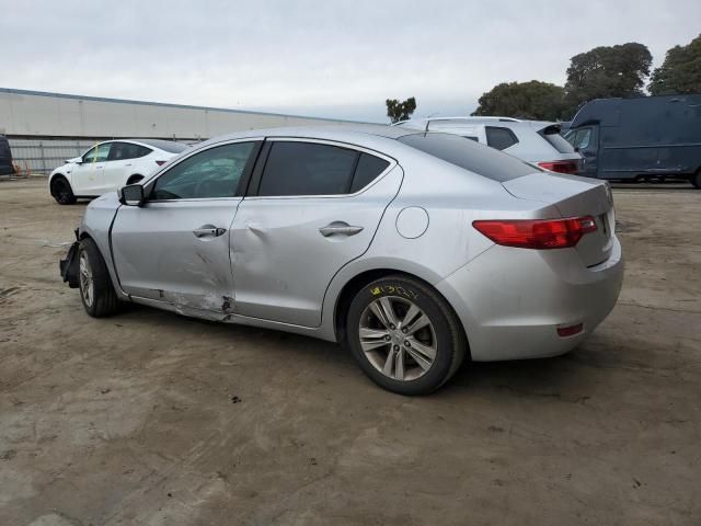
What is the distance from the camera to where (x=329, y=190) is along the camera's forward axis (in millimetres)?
3561

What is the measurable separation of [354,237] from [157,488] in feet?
5.25

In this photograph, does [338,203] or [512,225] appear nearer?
[512,225]

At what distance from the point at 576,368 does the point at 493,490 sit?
149cm

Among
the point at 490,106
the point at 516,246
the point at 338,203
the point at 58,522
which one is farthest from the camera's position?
the point at 490,106

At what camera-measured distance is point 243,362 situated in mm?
3932

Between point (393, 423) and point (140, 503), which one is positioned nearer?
point (140, 503)

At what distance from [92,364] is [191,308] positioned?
2.40ft

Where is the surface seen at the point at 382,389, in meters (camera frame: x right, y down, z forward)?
(0.19, 0.74, 3.45)

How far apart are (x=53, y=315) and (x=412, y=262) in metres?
3.50

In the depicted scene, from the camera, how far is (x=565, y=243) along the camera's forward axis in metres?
2.97

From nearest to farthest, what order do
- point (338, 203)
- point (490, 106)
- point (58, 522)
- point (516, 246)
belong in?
point (58, 522) < point (516, 246) < point (338, 203) < point (490, 106)

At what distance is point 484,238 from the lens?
2.96m

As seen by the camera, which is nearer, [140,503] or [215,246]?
[140,503]

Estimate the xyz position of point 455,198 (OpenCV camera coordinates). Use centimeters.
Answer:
(55, -34, 311)

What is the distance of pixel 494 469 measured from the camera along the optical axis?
8.67 ft

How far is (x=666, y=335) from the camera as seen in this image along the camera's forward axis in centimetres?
423

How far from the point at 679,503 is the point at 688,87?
65220mm

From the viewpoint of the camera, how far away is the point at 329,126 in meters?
3.97

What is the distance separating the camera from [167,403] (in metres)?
3.35

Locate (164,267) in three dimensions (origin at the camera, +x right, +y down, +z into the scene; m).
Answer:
(-1.34, 0.04, 4.27)

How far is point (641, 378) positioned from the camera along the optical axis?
353cm

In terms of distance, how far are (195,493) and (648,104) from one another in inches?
619
